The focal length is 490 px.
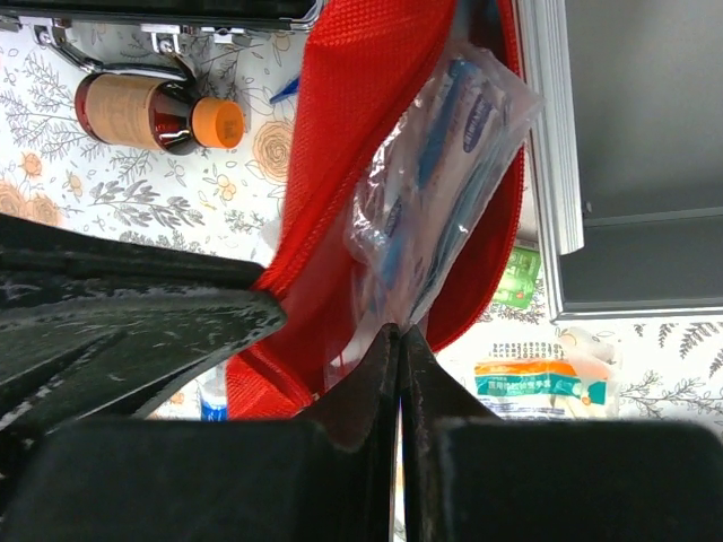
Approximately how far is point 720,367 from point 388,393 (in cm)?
25.2

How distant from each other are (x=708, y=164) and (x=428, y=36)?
0.617 ft

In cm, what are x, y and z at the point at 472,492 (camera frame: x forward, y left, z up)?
(3.0, -0.7, -1.4)

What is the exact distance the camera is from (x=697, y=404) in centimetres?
26.2

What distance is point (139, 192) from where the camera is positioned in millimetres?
380

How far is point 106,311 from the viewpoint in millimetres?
101

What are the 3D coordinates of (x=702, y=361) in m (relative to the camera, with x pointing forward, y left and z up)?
(0.254, -0.190, -0.051)

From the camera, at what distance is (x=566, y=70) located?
143mm

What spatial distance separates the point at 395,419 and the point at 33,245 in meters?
0.081

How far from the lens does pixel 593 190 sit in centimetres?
24.7

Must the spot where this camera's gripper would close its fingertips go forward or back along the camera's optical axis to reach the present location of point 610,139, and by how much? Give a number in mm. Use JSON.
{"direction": "forward", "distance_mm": 88}

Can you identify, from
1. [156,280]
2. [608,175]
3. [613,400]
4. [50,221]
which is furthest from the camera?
[50,221]

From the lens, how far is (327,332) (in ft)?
0.477

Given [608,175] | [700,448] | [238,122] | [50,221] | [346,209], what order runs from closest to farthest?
[700,448], [346,209], [608,175], [238,122], [50,221]

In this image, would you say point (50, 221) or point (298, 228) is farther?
point (50, 221)

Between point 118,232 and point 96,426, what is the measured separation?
40.8cm

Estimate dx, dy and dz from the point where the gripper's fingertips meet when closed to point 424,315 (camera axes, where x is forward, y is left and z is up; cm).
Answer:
(-1.4, -0.5, 0.8)

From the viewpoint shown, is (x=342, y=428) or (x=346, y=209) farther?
(x=346, y=209)

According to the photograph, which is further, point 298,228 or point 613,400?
point 613,400

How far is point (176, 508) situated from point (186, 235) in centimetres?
36.5

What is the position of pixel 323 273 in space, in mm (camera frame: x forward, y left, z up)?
(137, 10, -1)

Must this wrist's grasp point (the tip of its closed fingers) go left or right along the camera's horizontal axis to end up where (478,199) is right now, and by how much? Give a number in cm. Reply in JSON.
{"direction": "right", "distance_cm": 1.8}

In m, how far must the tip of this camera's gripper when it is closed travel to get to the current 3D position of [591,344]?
0.179

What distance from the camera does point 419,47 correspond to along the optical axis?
112 millimetres

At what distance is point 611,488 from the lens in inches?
1.16

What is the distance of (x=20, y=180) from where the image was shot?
0.430 m
